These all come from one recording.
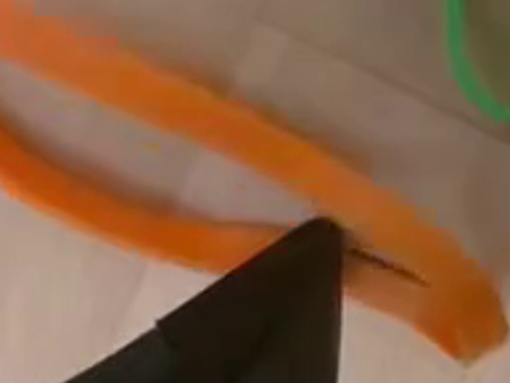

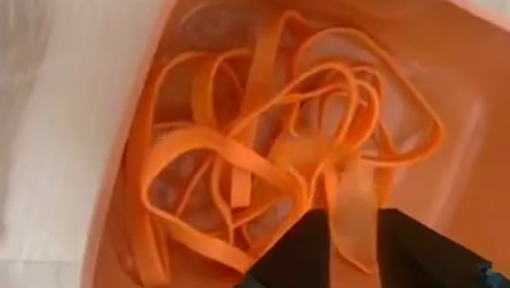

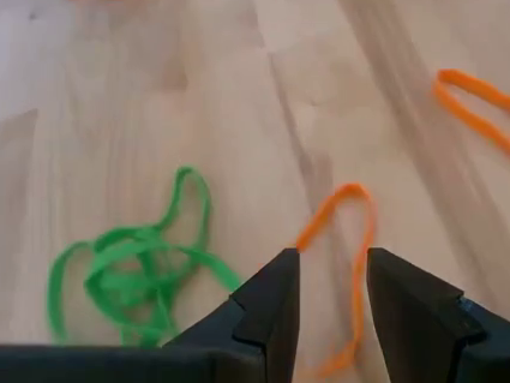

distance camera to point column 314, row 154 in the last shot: 7 inches.
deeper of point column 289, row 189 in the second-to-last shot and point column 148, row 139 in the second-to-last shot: Point column 289, row 189 in the second-to-last shot.
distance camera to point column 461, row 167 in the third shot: 6 inches.
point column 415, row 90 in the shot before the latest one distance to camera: 7 inches.
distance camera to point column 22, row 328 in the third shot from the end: 5 inches.
